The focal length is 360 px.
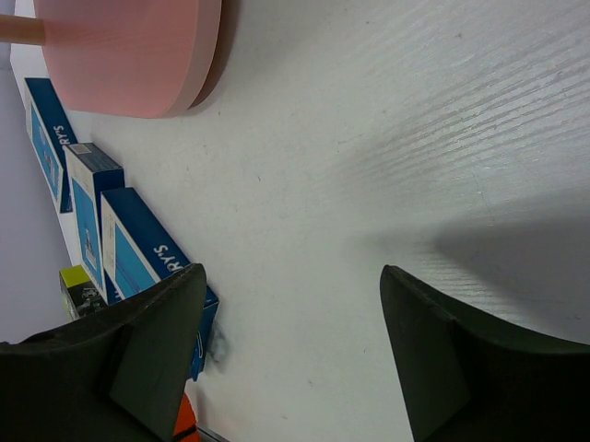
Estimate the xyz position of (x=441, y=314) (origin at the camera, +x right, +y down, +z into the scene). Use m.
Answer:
(0.036, 0.023, 0.089)

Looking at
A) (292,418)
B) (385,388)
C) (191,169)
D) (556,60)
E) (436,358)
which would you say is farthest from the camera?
(191,169)

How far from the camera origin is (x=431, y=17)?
13.6 centimetres

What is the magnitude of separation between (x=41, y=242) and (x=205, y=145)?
2.383 ft

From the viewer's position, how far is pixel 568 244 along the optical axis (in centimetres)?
12.0

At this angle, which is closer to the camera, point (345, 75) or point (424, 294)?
point (424, 294)

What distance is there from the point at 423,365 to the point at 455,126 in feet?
0.295

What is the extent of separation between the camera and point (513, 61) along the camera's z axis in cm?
12.0

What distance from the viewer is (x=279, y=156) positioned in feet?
0.711

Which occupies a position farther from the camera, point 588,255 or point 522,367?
point 588,255

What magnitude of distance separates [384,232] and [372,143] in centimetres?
4.2

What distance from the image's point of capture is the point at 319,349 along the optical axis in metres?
0.229

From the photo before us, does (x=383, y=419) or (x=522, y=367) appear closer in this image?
(x=522, y=367)

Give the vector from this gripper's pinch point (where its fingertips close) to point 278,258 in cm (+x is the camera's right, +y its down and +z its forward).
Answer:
(-0.6, 0.7, 9.0)

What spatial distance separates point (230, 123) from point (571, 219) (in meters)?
0.196

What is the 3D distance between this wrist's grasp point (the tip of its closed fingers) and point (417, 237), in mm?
60

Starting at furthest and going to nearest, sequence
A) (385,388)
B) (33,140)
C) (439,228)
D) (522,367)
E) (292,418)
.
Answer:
(33,140) > (292,418) > (385,388) > (439,228) > (522,367)

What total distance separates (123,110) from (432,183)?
266 millimetres

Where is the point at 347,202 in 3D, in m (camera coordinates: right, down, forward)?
(0.028, -0.009, 0.186)

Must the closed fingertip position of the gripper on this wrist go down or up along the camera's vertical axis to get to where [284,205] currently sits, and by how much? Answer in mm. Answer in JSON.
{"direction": "up", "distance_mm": 27}

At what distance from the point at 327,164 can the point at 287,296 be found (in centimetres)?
9.7

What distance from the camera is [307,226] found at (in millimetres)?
212

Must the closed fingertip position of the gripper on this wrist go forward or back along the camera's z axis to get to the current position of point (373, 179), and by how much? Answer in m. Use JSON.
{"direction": "forward", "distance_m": 0.022}

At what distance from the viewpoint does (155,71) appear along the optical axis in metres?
0.250

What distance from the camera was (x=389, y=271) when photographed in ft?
0.440

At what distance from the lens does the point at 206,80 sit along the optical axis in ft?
0.838

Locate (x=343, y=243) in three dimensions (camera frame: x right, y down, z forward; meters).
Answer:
(0.027, 0.013, 0.195)
